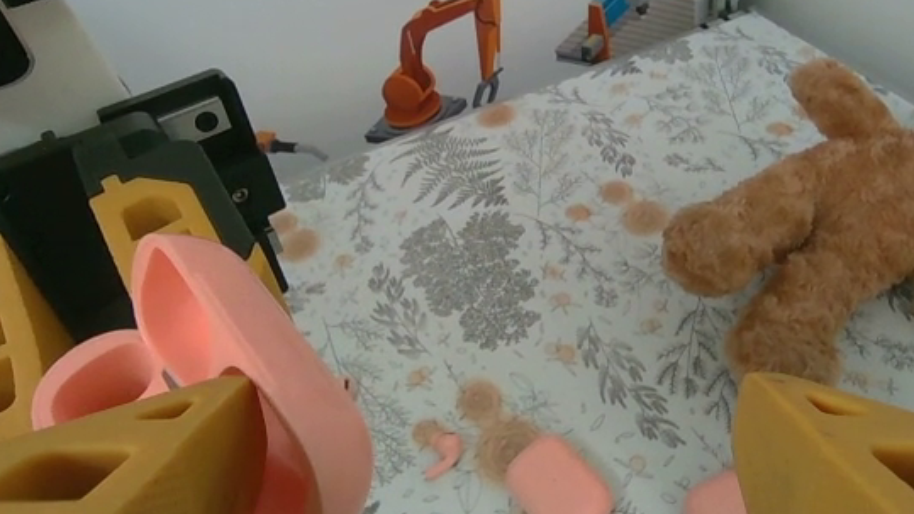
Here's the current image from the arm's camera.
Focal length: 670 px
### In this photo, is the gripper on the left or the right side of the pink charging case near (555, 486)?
Left.

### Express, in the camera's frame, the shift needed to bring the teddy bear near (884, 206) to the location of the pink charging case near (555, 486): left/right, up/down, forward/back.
Left by 8.3 in / down by 6.1 in / back by 1.7 in.

